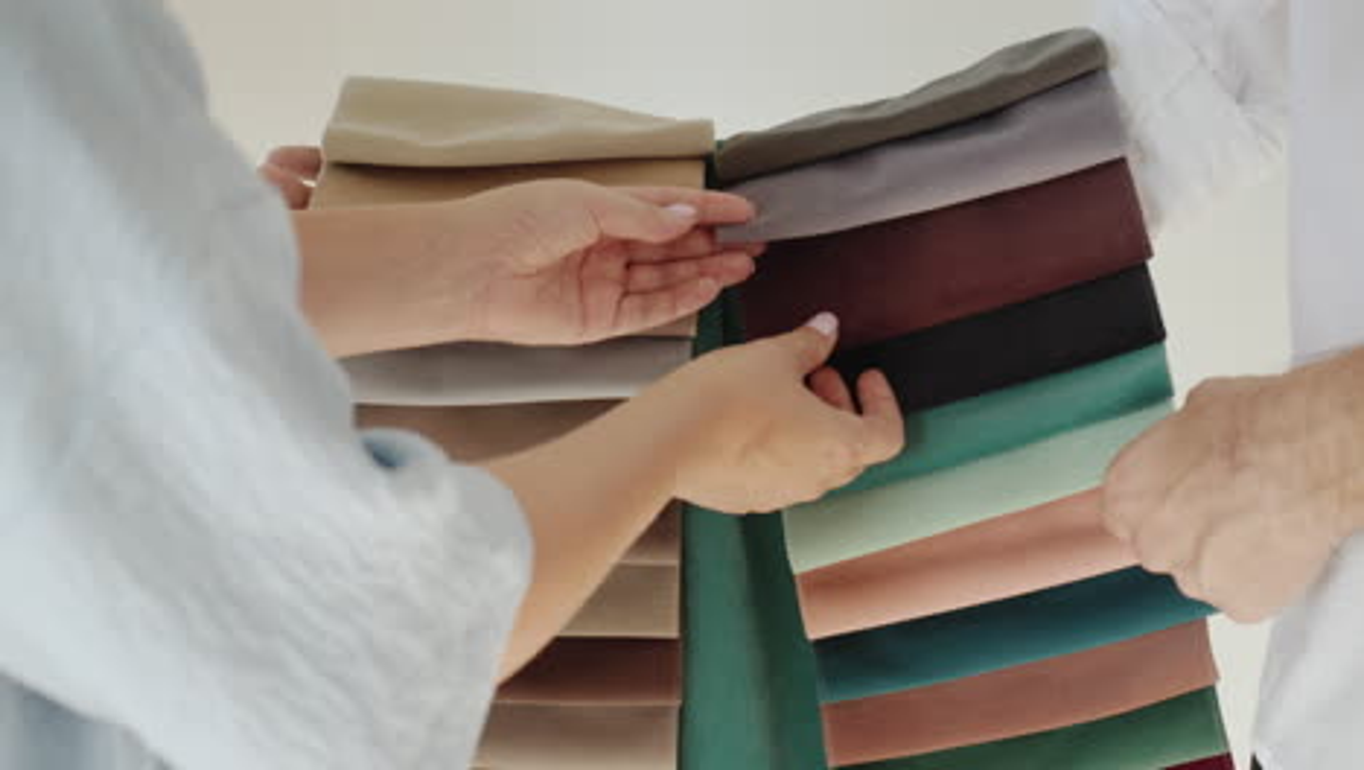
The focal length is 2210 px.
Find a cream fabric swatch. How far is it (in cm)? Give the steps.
Position in the image: (494, 126)
Endpoints: (333, 121), (712, 135)
Span in the image = √((712 - 333)² + (135 - 121)²) = 379 px
Actual span ≈ 20.1 cm
Depth = focal length × actual span / span in the image = 2210 × 20.1 / 379 = 117.2 cm
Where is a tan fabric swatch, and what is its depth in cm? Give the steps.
Position in the image: (485, 179)
Endpoints: (313, 191), (703, 170)
Span in the image = √((703 - 313)² + (191 - 170)²) = 391 px
Actual span ≈ 20.7 cm
Depth = focal length × actual span / span in the image = 2210 × 20.7 / 391 = 117.0 cm
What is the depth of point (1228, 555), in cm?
103.9
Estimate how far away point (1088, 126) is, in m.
1.11
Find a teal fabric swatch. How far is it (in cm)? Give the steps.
Position in the image: (1001, 634)
Endpoints: (820, 672), (1210, 608)
Span in the image = √((1210 - 820)² + (672 - 608)²) = 395 px
Actual span ≈ 20.5 cm
Depth = focal length × actual span / span in the image = 2210 × 20.5 / 395 = 114.7 cm
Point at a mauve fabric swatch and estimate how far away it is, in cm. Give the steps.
Position in the image: (951, 261)
Endpoints: (744, 307), (1141, 217)
Span in the image = √((1141 - 744)² + (307 - 217)²) = 407 px
Actual span ≈ 20.8 cm
Depth = focal length × actual span / span in the image = 2210 × 20.8 / 407 = 112.9 cm
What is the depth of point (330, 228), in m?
1.08
